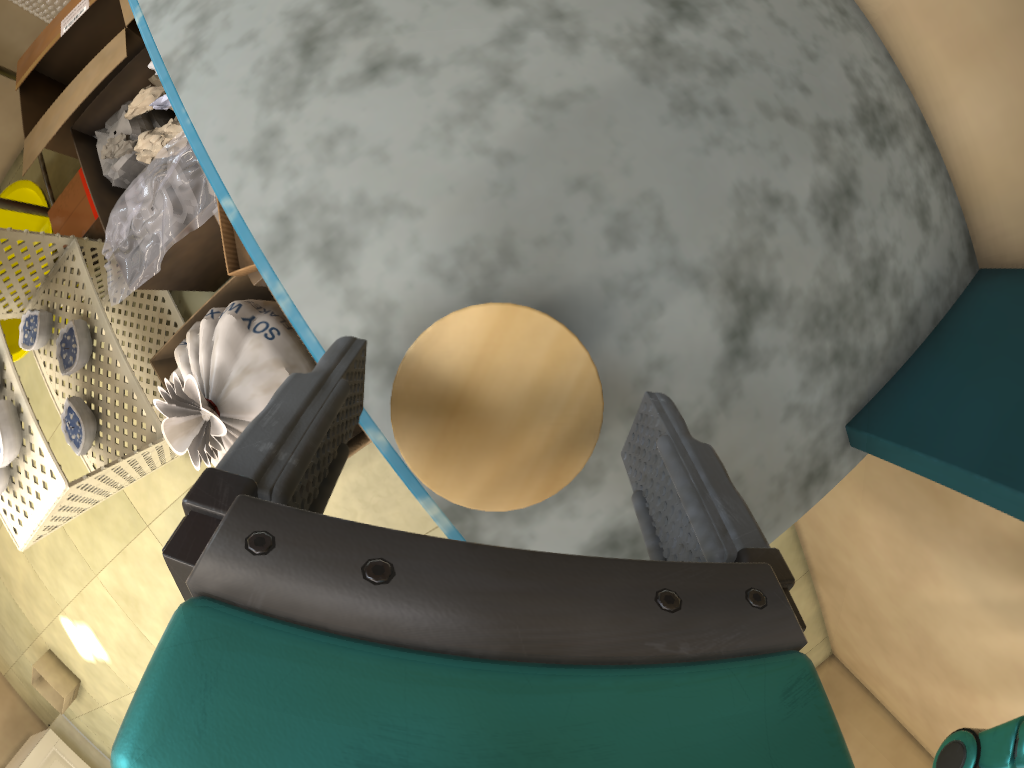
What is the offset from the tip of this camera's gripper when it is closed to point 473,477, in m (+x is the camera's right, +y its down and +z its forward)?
(-0.011, 0.028, 0.009)

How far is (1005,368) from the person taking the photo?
0.547 feet

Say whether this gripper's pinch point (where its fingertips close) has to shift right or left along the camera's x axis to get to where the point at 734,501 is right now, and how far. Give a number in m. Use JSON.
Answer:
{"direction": "right", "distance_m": 0.060}

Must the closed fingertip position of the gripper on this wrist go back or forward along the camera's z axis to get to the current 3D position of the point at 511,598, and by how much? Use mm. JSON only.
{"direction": "back", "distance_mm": 96}

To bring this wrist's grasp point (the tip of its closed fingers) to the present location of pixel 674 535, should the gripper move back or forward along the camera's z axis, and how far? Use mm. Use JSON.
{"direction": "back", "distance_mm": 42}

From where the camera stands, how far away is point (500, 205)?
218mm

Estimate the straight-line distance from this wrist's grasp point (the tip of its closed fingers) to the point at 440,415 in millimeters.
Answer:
23

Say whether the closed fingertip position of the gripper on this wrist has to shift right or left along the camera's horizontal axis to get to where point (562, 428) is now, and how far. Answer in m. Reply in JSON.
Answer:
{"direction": "right", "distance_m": 0.021}

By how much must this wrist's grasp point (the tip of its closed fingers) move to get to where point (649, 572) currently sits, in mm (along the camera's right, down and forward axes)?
(25, 24, -87)

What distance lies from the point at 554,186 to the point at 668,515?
173mm

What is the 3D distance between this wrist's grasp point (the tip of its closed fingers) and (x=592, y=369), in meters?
0.034

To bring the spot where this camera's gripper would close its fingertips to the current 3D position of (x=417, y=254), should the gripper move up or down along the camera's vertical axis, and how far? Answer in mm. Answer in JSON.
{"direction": "up", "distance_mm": 71}

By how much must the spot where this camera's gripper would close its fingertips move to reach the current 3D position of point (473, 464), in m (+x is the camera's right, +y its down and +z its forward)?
(-0.011, 0.023, 0.008)

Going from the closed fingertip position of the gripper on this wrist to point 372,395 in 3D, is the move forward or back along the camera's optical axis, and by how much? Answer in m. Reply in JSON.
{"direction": "forward", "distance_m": 0.075}

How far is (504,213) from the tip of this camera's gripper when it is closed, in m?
0.113

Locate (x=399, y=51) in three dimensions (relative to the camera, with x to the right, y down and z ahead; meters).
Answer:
(-0.062, -0.183, 0.198)

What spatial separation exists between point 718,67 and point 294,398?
0.951 ft

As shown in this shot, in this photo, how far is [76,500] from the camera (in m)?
0.445

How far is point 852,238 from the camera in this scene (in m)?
0.236

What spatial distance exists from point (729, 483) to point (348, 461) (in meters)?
0.942
